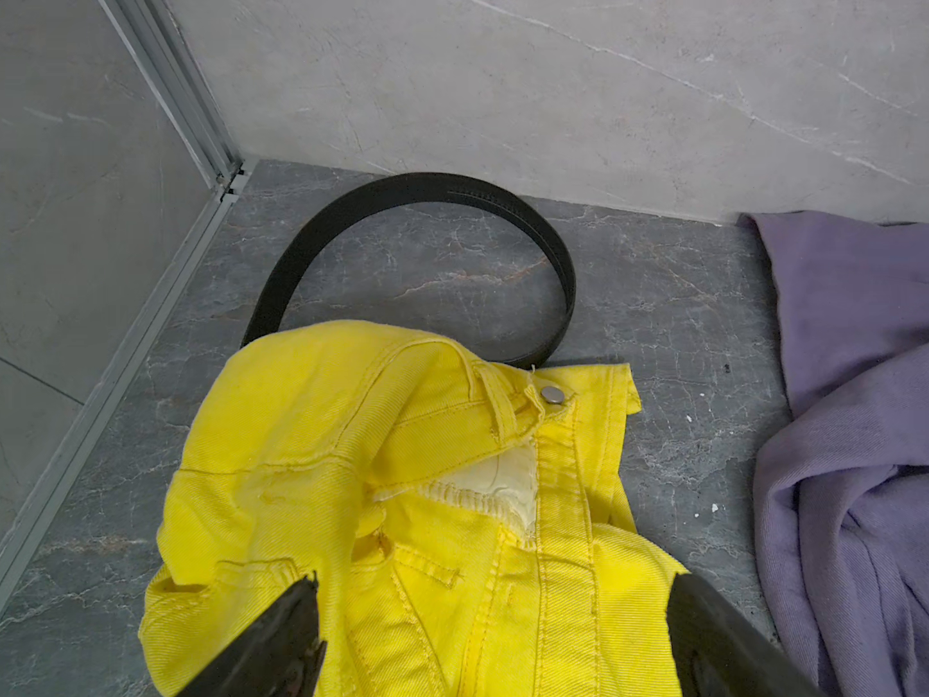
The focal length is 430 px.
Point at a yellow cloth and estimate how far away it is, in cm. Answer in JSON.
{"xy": [384, 464], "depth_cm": 23.2}
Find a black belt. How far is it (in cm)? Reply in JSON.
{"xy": [406, 188], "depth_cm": 45.3}
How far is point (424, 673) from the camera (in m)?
0.213
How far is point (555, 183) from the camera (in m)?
0.485
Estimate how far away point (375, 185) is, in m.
0.438
